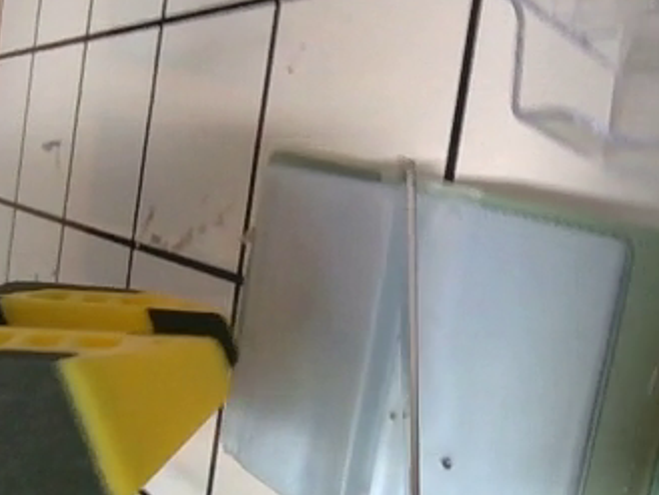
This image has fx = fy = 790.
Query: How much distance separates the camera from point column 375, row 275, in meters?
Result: 0.208 meters
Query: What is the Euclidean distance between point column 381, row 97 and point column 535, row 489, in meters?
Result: 0.118 meters
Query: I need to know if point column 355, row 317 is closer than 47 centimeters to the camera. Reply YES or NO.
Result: YES
